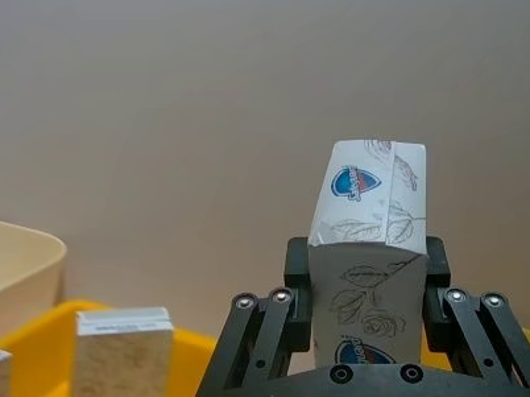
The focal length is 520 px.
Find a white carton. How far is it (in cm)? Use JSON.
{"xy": [368, 226], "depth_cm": 15.4}
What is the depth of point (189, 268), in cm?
49.9
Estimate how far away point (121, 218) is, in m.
0.507
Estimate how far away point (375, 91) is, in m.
0.442
